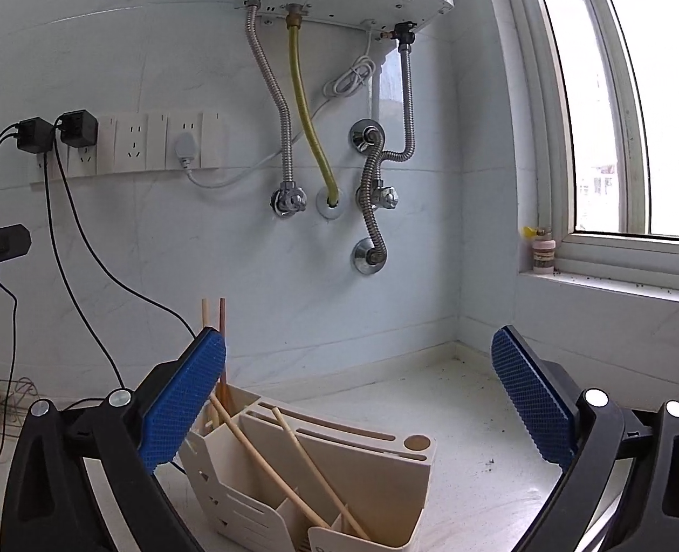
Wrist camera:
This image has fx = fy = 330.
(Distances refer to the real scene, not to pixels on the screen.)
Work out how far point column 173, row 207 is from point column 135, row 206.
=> Taking depth into account, point column 173, row 207 and point column 135, row 206 are 0.062 m apart.
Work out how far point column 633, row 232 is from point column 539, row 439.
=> Taking depth into account, point column 633, row 232 and point column 539, row 439 are 0.552 m apart.
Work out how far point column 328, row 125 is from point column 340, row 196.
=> Taking depth into account, point column 328, row 125 and point column 340, row 196 are 0.121 m apart.
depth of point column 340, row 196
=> Relative to the camera, point column 340, row 196 sits at a depth of 0.542 m.
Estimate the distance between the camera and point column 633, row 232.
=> The estimated depth of point column 633, row 232 from the camera is 0.389 m.
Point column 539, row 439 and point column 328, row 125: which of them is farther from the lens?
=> Of the pair point column 539, row 439 and point column 328, row 125, the one farther out is point column 328, row 125.
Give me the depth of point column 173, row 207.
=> The range from the camera to point column 173, row 207 is 0.448 m.
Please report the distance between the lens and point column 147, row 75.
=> From where the picture was taken, point column 147, row 75 is about 0.384 m away.
